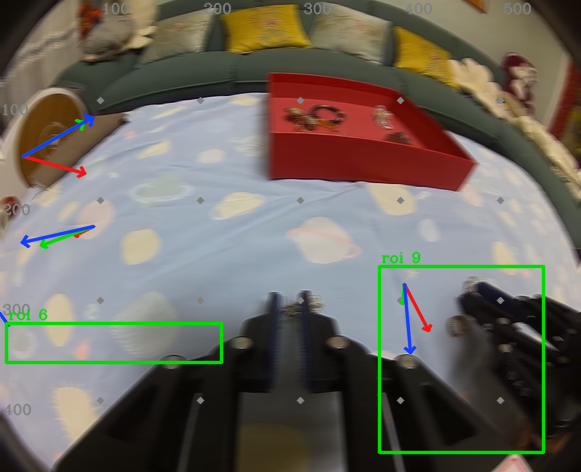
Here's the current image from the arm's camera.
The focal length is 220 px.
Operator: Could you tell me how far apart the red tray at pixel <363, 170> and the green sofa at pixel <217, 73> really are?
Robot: About 0.831 m
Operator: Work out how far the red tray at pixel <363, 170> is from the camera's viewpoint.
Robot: About 0.199 m
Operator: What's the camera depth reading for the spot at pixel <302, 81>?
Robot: About 0.308 m
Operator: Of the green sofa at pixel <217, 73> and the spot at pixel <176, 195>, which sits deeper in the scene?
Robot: The green sofa at pixel <217, 73>
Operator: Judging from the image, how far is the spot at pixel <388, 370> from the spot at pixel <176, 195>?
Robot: About 0.204 m
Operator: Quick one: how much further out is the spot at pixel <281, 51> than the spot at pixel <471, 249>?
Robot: About 0.564 m
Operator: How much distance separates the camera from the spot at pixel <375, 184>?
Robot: About 0.208 m
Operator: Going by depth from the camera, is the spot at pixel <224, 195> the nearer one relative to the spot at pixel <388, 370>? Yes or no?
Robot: No
